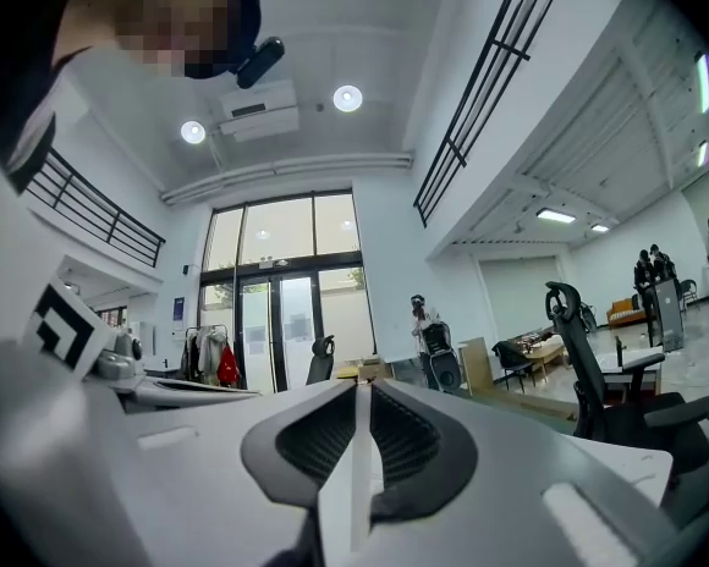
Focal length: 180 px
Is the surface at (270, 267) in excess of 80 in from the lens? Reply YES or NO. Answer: YES.
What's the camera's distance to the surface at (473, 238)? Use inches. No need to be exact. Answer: 125 in.
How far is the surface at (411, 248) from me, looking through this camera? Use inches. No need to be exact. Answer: 133 in.
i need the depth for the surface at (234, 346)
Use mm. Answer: 2995 mm.
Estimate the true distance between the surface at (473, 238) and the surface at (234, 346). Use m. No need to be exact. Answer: 5.00 m.
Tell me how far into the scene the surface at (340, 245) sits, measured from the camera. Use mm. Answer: 3686 mm.
